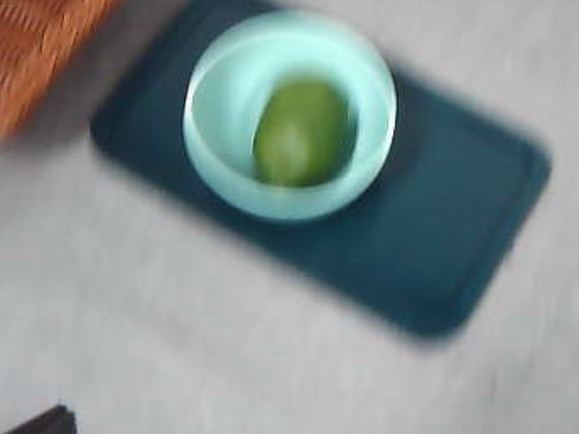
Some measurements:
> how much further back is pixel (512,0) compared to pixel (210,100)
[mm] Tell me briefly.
The depth of pixel (512,0) exceeds that of pixel (210,100) by 84 mm.
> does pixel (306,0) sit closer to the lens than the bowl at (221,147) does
no
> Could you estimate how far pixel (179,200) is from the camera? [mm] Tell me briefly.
Pixel (179,200) lies at roughly 480 mm from the camera.
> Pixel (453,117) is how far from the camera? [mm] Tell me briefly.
The camera is separated from pixel (453,117) by 496 mm.
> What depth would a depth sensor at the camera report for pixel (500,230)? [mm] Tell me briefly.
From the lens, pixel (500,230) is about 469 mm away.
